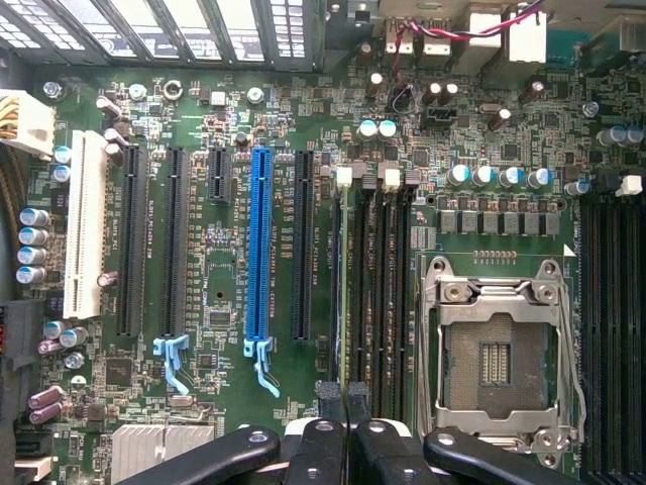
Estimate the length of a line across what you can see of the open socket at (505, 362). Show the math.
True span ≈ 7.7 cm
Endpoints: (418, 360), (570, 364)
Apparent span = √((570 - 418)² + (364 - 360)²) = 152 px
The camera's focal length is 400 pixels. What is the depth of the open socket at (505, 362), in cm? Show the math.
Distance = focal length · true span / apparent span = 400 · 7.7 / 152 = 20.3 cm
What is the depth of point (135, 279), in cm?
18.6
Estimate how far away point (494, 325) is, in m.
0.194
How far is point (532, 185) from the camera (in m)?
0.199
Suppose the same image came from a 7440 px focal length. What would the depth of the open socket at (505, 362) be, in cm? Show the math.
Distance = focal length · true span / apparent span = 7440 · 7.7 / 152 = 376.9 cm
